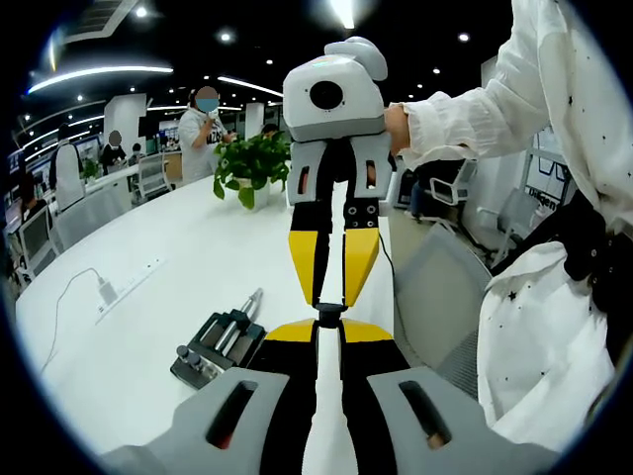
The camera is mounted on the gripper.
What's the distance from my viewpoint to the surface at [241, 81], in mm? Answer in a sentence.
The range from the camera to the surface at [241, 81] is 4175 millimetres.
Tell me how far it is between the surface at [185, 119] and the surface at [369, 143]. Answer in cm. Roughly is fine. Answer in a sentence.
The distance from the surface at [185, 119] to the surface at [369, 143] is 161 centimetres.
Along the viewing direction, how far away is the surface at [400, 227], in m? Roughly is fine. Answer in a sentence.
From where the picture was taken, the surface at [400, 227] is about 2.39 metres away.
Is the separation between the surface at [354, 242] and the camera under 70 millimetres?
no
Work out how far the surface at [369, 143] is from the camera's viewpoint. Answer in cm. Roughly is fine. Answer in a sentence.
Seen from the camera, the surface at [369, 143] lies at a depth of 15 centimetres.
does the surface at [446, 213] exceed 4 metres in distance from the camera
no
